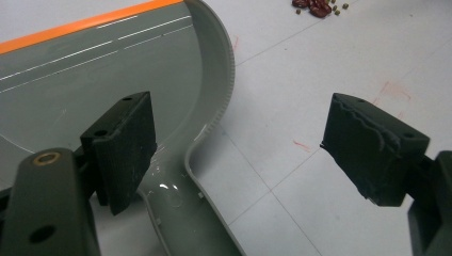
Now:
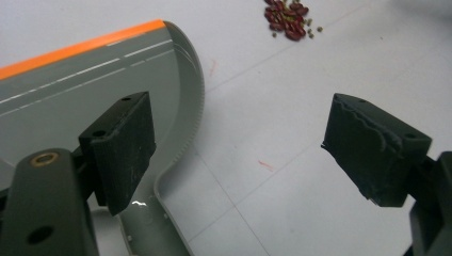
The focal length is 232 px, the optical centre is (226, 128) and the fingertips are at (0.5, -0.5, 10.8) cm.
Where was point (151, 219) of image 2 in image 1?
[182, 201]
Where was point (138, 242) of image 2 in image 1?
[167, 226]
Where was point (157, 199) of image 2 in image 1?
[189, 176]
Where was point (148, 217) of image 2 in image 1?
[178, 199]
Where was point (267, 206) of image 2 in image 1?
[306, 190]
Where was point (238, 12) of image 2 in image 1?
out of view
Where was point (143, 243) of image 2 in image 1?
[173, 227]
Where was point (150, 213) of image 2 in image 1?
[180, 195]
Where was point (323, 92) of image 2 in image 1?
[356, 69]
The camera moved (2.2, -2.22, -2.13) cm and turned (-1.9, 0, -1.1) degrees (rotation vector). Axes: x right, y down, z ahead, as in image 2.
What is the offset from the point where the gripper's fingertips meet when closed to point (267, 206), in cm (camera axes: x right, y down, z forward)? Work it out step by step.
In image 1: (306, 190)
Lens distortion: small
Corrected for the turn = (306, 190) rotated by (1.9, 0, 1.1) degrees = (304, 183)
Disparity in x = 304 - 267 = 37 px
Pixels from centre = 304 - 226 = 78 px
Depth = (focal length * move right - pixels from centre * move ahead) / disparity = (232 * 2.2 - 78 * (-2.13)) / 37 = (510.4 - (-166.14)) / 37 = 676.54 / 37 = 18.3 cm
Right of the camera = (x - centre x) * depth / focal length = (267 - 226) * 18.3 / 232 = 3.2 cm
Down from the camera = (y - centre y) * depth / focal length = (206 - 128) * 18.3 / 232 = 6.2 cm
From the fingertips = (right, down, depth) - fingertips = (3.2, 6.2, 18.3) - (0.5, -0.5, 10.8) = (2.7, 6.7, 7.5) cm
Is that point where the fingertips would close? no
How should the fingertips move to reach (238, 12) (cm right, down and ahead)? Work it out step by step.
In image 1: out of view, so can't triangulate
Estimated depth: about 24.9 cm
Right of the camera = (x - centre x) * depth / focal length = (238 - 226) * 24.9 / 232 = 1.3 cm
Down from the camera = (y - centre y) * depth / focal length = (12 - 128) * 24.9 / 232 = -12.4 cm
From the fingertips = (right, down, depth) - fingertips = (1.3, -12.4, 24.9) - (0.5, -0.5, 10.8) = (0.8, -11.9, 14.1) cm
Is that point where the fingertips would close? no
